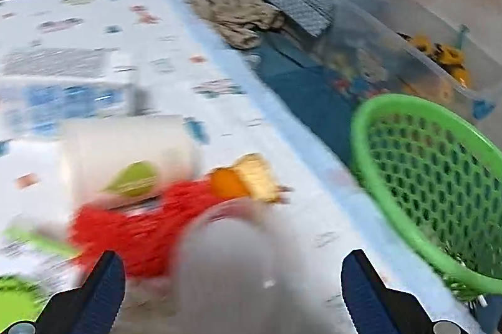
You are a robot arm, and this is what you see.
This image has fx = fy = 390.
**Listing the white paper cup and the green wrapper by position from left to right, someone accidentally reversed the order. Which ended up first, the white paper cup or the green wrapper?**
the white paper cup

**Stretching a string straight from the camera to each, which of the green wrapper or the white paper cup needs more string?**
the white paper cup

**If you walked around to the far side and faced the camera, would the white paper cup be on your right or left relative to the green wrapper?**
left

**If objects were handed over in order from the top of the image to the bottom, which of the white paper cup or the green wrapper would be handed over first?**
the white paper cup

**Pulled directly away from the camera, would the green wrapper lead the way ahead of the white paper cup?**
no

